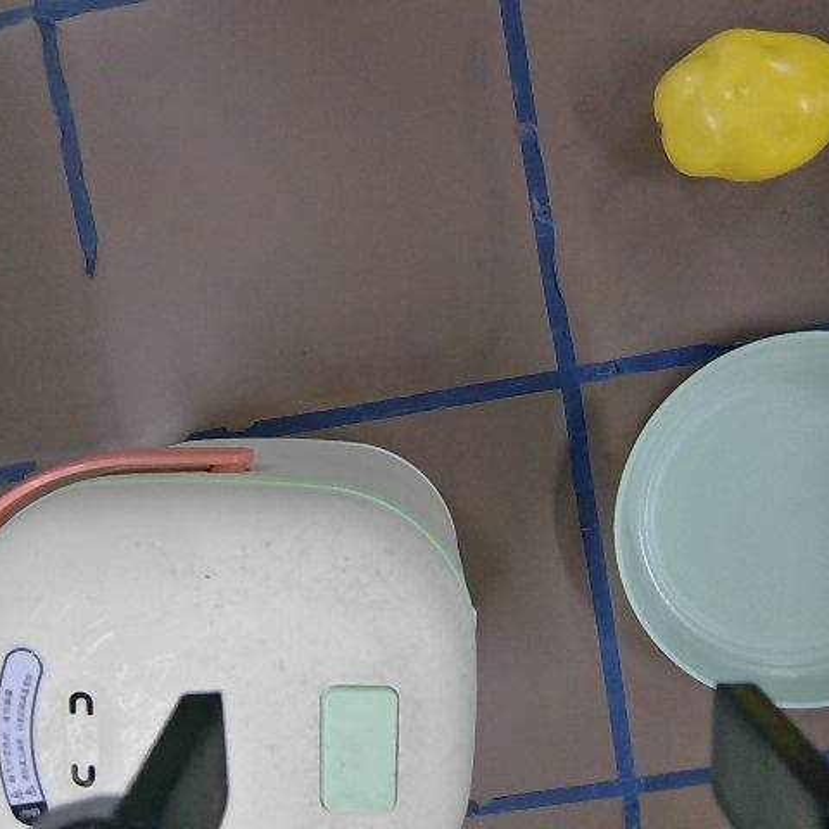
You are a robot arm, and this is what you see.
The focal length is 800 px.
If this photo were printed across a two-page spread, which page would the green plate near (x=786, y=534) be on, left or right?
Right.
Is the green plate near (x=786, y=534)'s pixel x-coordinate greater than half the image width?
Yes.
